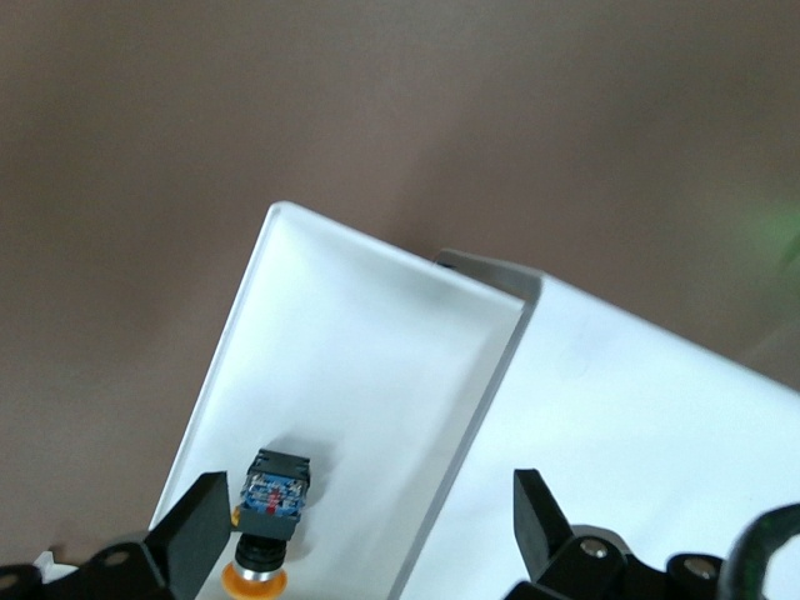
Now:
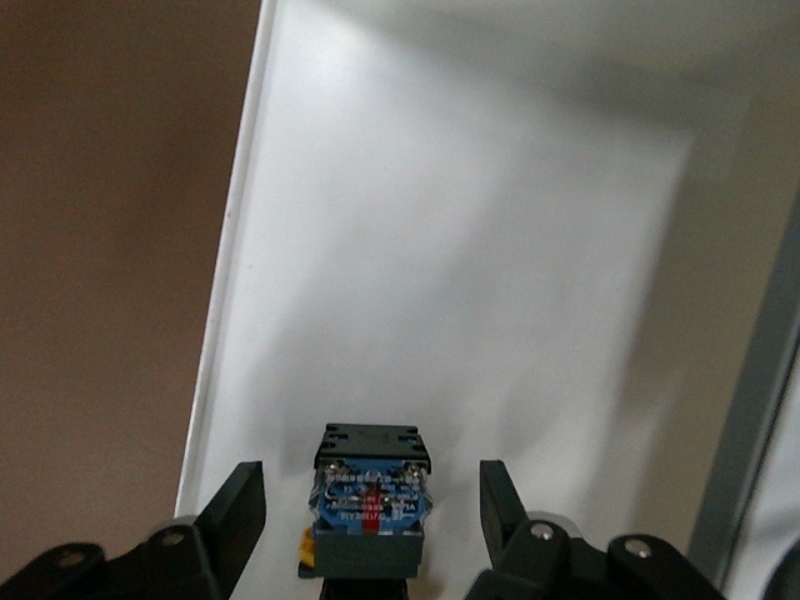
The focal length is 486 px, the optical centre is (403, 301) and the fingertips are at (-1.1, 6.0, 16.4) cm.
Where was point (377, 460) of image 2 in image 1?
[280, 477]
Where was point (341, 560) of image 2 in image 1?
[252, 525]
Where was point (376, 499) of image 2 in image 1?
[276, 497]
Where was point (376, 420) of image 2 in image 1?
[288, 451]
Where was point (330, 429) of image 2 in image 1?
[260, 452]
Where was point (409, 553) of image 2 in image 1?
[289, 527]
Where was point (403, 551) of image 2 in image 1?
[286, 526]
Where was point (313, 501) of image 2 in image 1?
[242, 492]
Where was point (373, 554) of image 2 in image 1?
[269, 525]
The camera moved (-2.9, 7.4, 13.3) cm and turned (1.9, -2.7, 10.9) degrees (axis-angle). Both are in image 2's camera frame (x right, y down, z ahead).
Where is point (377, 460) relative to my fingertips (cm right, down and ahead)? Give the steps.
In image 1: (280, 477)
Lens distortion: small
Corrected for the turn = (280, 477) rotated by (-1.9, 2.7, -10.9) degrees = (339, 512)
Parallax in y = 512 - 460 = 52 px
Pixels from centre = 512 - 301 = 211 px
Depth = (focal length × move down - pixels from centre × move ahead) / parallax = (486 × 7.4 - 211 × 13.3) / 52 = (3596.4 - 2806.3) / 52 = 790.1 / 52 = 15.2 cm
Right of the camera = (x - centre x) × depth / focal length = (377 - 403) × 15.2 / 486 = -0.8 cm
Down from the camera = (y - centre y) × depth / focal length = (460 - 301) × 15.2 / 486 = 5.0 cm
Offset = (right, down, depth) - fingertips = (-0.8, 5.0, 15.2) - (-1.1, 6.0, 16.4) = (0.3, -1.0, -1.2) cm
Is that point where the fingertips would close? maybe
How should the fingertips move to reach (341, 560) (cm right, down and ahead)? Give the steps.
In image 1: (252, 525)
Lens distortion: small, but the point shifts too little to triangulate reliably
Estimated depth ≈ 14.4 cm
Right of the camera = (x - centre x) × depth / focal length = (341 - 403) × 14.4 / 486 = -1.8 cm
Down from the camera = (y - centre y) × depth / focal length = (560 - 301) × 14.4 / 486 = 7.7 cm
Offset = (right, down, depth) - fingertips = (-1.8, 7.7, 14.4) - (-1.1, 6.0, 16.4) = (-0.7, 1.7, -2.0) cm
Is that point where the fingertips would close? maybe
